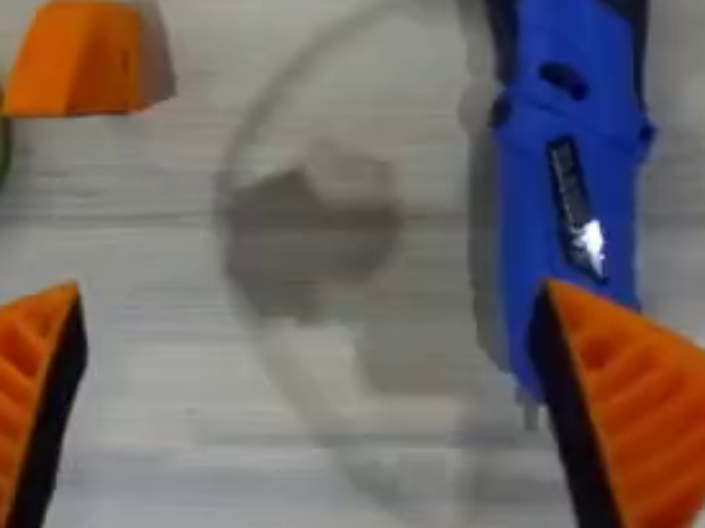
<question>From this vantage point, how far off is the screwdriver @ 567,70?
[a] 20.5 centimeters
[b] 13.3 centimeters
[c] 48.5 centimeters
[d] 31.5 centimeters</question>
<answer>d</answer>
<question>From the screwdriver @ 567,70, how far is the spot at pixel 242,70?
[a] 12.1 centimeters
[b] 21.5 centimeters</question>
<answer>a</answer>
<question>Could you check if the spot at pixel 434,170 is closer to the camera than 72 centimeters?
[a] Yes
[b] No</question>
<answer>a</answer>
<question>Range to the spot at pixel 390,339?
[a] 37.4 centimeters
[b] 75.0 centimeters
[c] 53.0 centimeters
[d] 26.4 centimeters</question>
<answer>a</answer>
<question>From this vantage point, how far off is the spot at pixel 190,214?
[a] 53.9 centimeters
[b] 25.2 centimeters
[c] 78.8 centimeters
[d] 36.8 centimeters</question>
<answer>d</answer>
